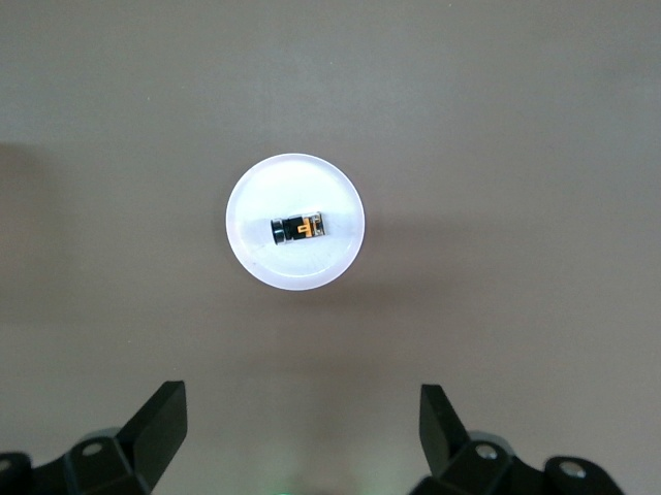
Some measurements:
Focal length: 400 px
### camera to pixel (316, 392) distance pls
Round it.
approx. 24 inches

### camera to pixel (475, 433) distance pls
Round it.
approx. 24 inches

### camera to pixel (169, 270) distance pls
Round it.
approx. 22 inches

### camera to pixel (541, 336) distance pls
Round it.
approx. 23 inches

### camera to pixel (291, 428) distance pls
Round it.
approx. 24 inches

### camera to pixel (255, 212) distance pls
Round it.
approx. 22 inches

